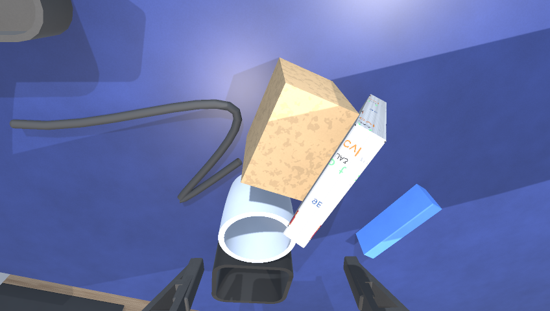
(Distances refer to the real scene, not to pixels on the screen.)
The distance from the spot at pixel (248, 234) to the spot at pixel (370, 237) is 12.5 cm.
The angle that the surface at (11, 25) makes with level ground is 0 deg.
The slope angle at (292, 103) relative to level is 0 deg.
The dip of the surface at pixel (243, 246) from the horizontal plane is 90 deg.
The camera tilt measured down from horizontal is 57 deg.
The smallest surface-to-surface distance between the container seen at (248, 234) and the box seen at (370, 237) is 9.1 cm.
